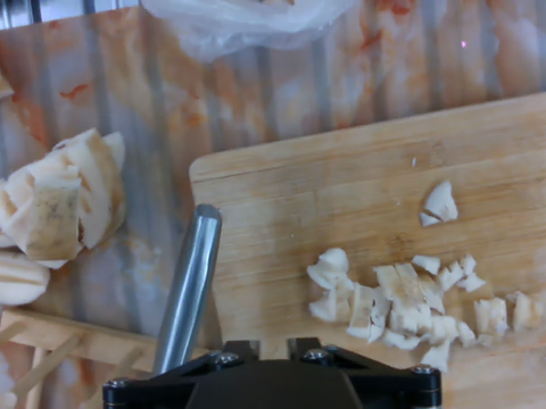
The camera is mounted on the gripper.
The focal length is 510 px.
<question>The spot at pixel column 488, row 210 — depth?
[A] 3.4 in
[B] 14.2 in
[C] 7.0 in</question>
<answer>B</answer>
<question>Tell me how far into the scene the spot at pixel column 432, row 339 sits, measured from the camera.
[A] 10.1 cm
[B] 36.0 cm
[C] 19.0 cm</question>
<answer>B</answer>
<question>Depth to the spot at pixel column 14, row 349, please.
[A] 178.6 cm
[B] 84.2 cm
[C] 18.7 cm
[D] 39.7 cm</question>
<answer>D</answer>
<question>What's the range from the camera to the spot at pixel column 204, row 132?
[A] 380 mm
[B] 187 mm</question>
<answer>A</answer>
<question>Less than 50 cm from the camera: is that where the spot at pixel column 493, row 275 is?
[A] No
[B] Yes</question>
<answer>B</answer>
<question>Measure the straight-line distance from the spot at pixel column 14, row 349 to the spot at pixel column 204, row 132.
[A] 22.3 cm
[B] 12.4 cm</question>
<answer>A</answer>
